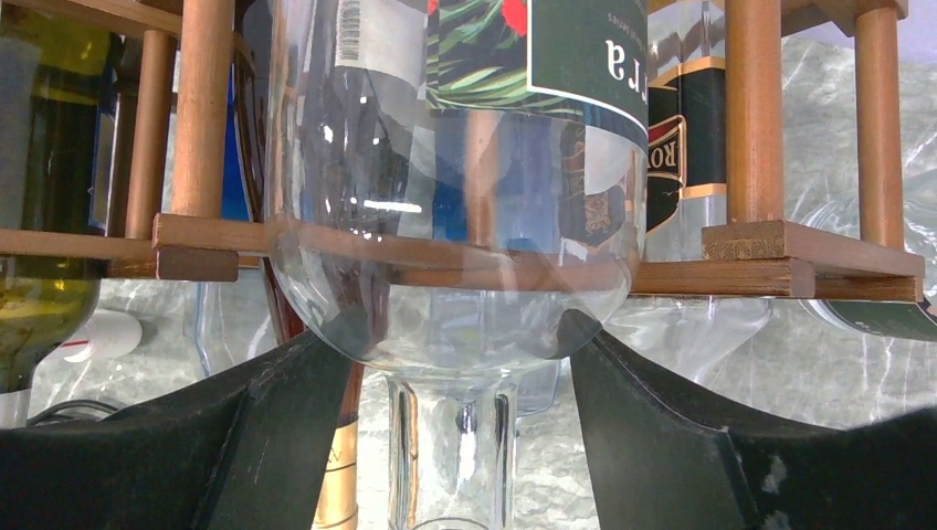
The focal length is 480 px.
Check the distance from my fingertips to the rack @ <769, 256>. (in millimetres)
86 mm.
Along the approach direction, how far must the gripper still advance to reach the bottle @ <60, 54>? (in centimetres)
13.8 cm.
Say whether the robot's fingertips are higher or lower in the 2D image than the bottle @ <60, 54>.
Lower.
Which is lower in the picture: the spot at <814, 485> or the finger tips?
The spot at <814, 485>.
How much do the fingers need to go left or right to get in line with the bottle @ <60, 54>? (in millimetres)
193 mm left.
